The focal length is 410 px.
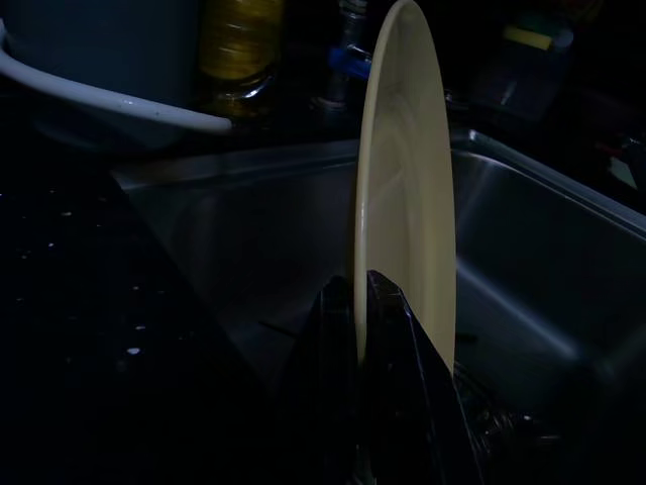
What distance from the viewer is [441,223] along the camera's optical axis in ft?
0.78

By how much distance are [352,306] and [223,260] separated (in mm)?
306

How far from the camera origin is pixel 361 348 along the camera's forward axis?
0.267 feet

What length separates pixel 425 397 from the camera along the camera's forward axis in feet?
0.22

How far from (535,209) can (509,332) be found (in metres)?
0.18

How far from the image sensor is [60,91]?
8.56 inches

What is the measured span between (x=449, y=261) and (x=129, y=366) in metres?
0.18

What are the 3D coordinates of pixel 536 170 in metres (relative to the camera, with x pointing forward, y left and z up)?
(0.578, -0.294, 0.096)

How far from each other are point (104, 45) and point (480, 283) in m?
0.56

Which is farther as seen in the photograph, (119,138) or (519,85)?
(519,85)

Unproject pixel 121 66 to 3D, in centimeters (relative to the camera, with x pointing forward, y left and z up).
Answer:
(24.4, 12.3, 10.3)

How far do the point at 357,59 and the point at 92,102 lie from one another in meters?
0.28

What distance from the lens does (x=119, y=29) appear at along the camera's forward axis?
23.1 cm

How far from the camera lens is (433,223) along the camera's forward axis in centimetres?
23.5

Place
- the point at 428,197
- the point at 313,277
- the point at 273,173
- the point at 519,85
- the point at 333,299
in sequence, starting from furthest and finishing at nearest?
the point at 519,85 > the point at 313,277 > the point at 273,173 > the point at 428,197 > the point at 333,299

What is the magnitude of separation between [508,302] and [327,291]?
590mm

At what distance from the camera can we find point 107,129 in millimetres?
254

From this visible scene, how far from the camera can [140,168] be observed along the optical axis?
0.967 ft

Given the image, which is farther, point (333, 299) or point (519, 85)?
point (519, 85)

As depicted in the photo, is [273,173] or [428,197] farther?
[273,173]

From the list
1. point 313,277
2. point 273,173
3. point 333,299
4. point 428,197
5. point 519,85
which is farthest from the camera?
point 519,85

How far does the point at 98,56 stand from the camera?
234 millimetres

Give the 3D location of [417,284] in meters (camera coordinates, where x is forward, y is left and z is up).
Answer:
(0.225, -0.049, -0.025)
